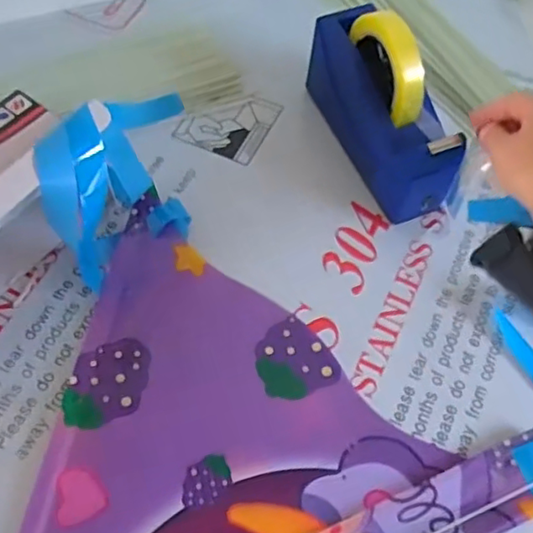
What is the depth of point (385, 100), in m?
0.55
